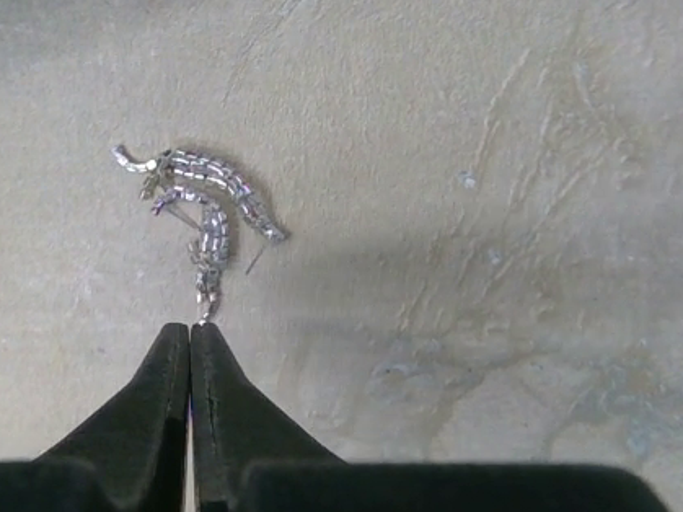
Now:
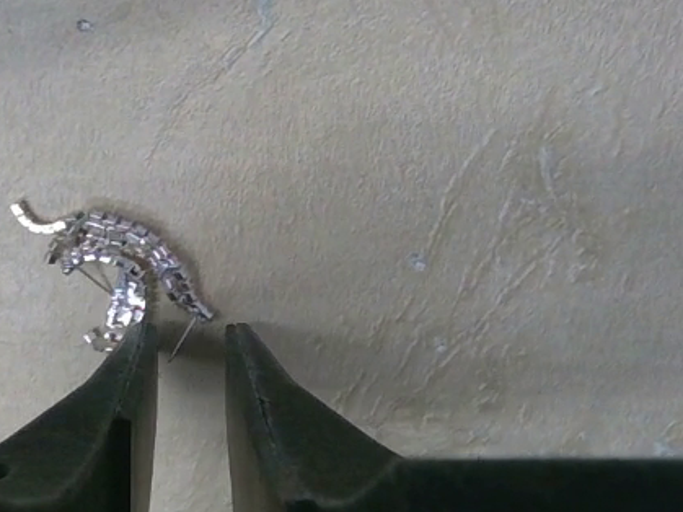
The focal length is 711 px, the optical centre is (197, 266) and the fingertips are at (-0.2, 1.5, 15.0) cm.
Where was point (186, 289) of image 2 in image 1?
[261, 214]
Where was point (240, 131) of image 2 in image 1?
[300, 70]
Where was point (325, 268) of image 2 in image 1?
[382, 189]
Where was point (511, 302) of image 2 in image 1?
[559, 212]
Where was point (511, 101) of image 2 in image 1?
[542, 23]
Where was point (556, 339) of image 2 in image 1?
[608, 246]
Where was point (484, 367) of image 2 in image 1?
[539, 277]
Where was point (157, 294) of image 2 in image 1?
[236, 220]
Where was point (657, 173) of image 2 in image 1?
out of view
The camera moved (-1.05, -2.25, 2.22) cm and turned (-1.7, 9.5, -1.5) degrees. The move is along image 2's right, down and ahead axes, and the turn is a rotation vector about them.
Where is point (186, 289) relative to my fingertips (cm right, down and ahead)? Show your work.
Match in image 1: (261, 214)
Lens distortion: small
With the camera's turn undone = (261, 214) rotated by (1.7, -9.5, 1.5) degrees = (144, 193)
Shift in y = 193 - 289 = -96 px
Pixels from centre = 193 - 266 = -73 px
Depth = (focal length · move down - pixels from centre · move ahead) / shift = (711 · (-2.25) - (-73) · 2.22) / (-96) = (-1599.75 - (-162.06)) / (-96) = -1437.69 / (-96) = 15.0 cm
Right of the camera = (x - centre x) · depth / focal length = (186 - 197) · 15.0 / 711 = -0.2 cm
Down from the camera = (y - centre y) · depth / focal length = (289 - 266) · 15.0 / 711 = 0.5 cm
Offset = (right, down, depth) - fingertips = (-0.2, 0.5, 15.0) - (-0.2, 1.5, 15.0) = (0.0, -1.0, 0.0) cm
Would closing now pinch that exact spot? maybe
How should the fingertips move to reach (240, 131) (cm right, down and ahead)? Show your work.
Match in image 1: (300, 70)
Lens distortion: small
With the camera's turn undone = (300, 70) rotated by (1.7, -9.5, 1.5) degrees = (187, 51)
Shift in y = 51 - 131 = -80 px
Pixels from centre = 51 - 266 = -215 px
Depth = (focal length · move down - pixels from centre · move ahead) / shift = (711 · (-2.25) - (-215) · 2.22) / (-80) = (-1599.75 - (-477.3)) / (-80) = -1122.45 / (-80) = 14.0 cm
Right of the camera = (x - centre x) · depth / focal length = (240 - 197) · 14.0 / 711 = 0.8 cm
Down from the camera = (y - centre y) · depth / focal length = (131 - 266) · 14.0 / 711 = -2.7 cm
Offset = (right, down, depth) - fingertips = (0.8, -2.7, 14.0) - (-0.2, 1.5, 15.0) = (1.0, -4.2, -1.0) cm
Would closing now pinch that exact spot? no
